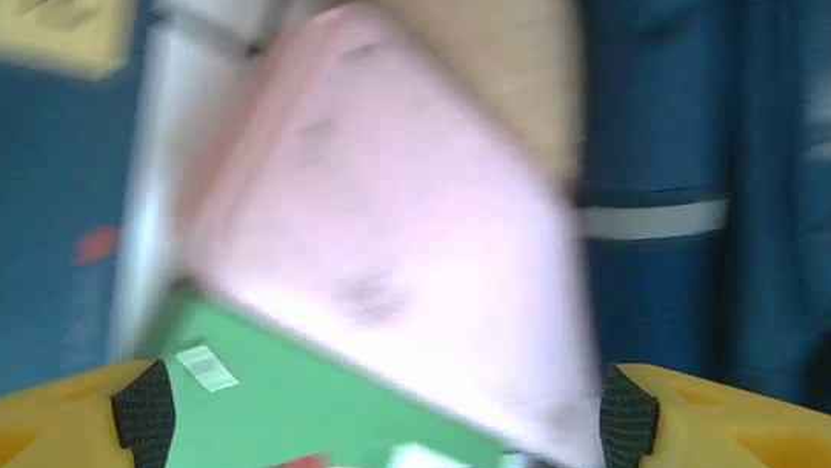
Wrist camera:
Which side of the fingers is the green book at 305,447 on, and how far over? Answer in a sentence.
Seen from the wrist camera, the green book at 305,447 is offset from the fingertips by 2.2 cm to the left.
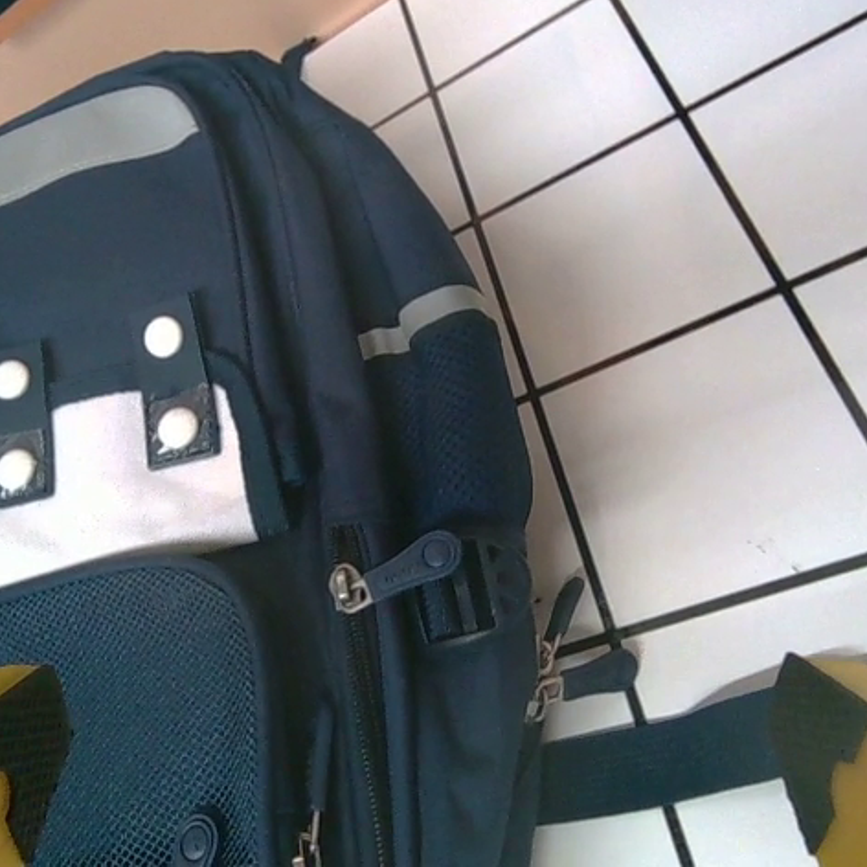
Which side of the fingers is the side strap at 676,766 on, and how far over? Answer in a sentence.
Seen from the wrist camera, the side strap at 676,766 is offset from the fingertips by 8.4 cm to the right.
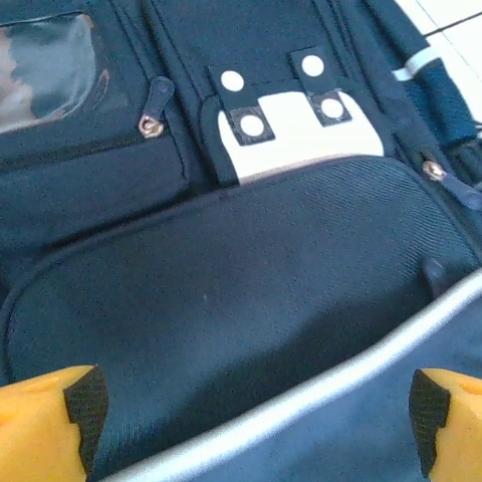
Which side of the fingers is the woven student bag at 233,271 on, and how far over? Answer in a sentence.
Seen from the wrist camera, the woven student bag at 233,271 is offset from the fingertips by 1.0 cm to the left.
